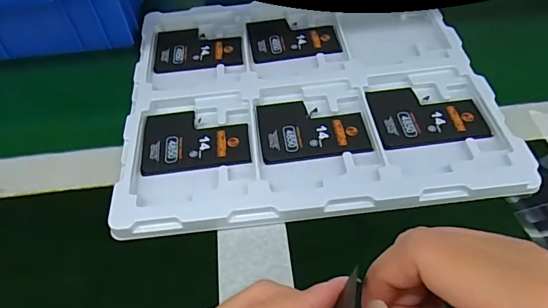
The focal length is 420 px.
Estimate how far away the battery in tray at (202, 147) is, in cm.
37.2
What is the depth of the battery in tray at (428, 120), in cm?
37.1
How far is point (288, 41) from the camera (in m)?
0.454
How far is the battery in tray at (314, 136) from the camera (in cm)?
37.1
